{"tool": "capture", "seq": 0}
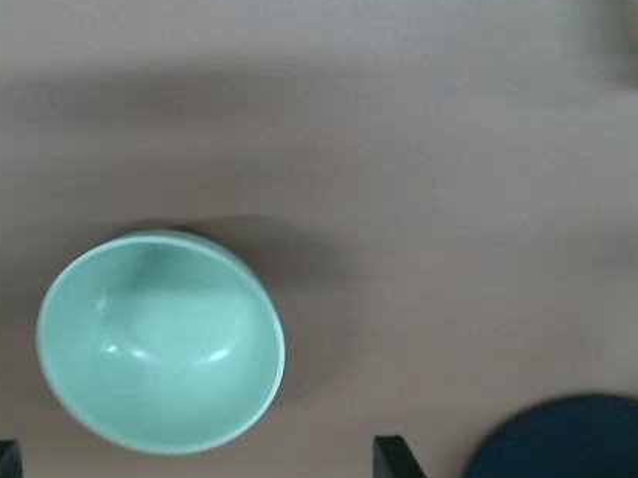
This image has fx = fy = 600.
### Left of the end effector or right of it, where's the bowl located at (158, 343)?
left

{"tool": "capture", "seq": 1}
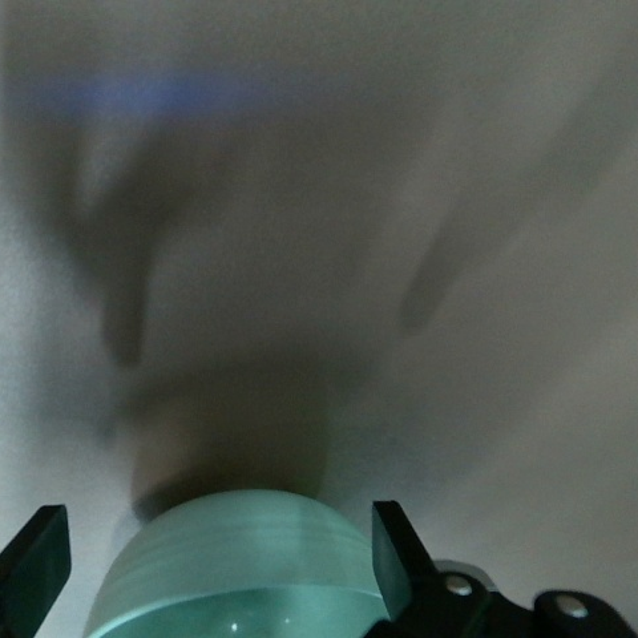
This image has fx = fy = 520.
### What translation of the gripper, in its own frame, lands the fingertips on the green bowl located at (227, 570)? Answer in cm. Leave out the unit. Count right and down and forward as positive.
[0.2, 1.8, -0.6]

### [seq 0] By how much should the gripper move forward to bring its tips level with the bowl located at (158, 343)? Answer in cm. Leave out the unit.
20.8

